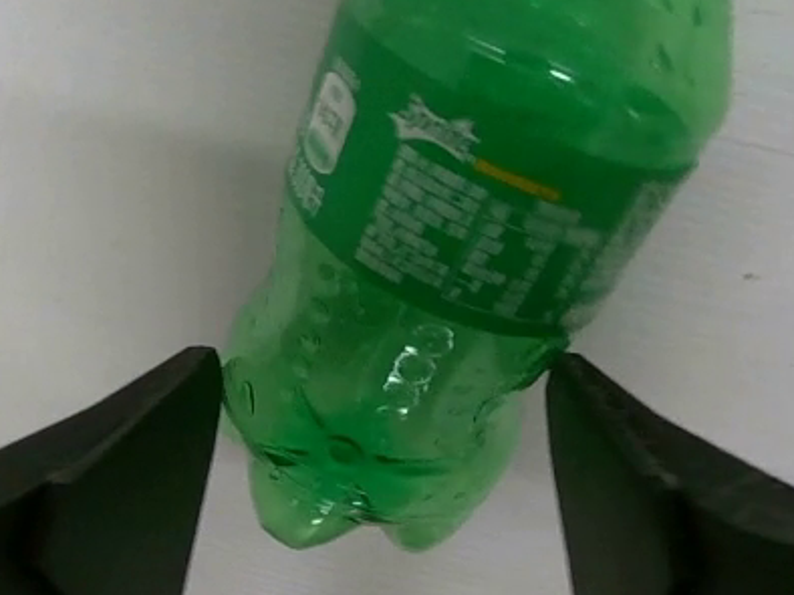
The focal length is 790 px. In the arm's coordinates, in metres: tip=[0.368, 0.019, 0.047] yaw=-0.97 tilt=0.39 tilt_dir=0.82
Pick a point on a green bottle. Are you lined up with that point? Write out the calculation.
Green bottle: pixel (520, 89)
Spot straight below the gripper: (381, 368)
Error right in the picture ≈ 0.022 m
Error up in the picture ≈ 0.059 m
Picture right, in the arm's axes = (cos(yaw), sin(yaw)) = (cos(-0.97), sin(-0.97)) = (0.565, -0.825)
Picture up, in the arm's axes = (-sin(yaw), cos(yaw)) = (0.825, 0.565)
Move = error right * picture right + error up * picture up = 0.022 * (0.565, -0.825) + 0.059 * (0.825, 0.565) = (0.061, 0.015) m
Goal = tip + move = (0.368, 0.019) + (0.061, 0.015) = (0.429, 0.034) m
Distance to move = sqrt(0.061^2 + 0.015^2) = 0.063 m
Lined up (within 0.02 m)? 0.063 >= 0.02, so no
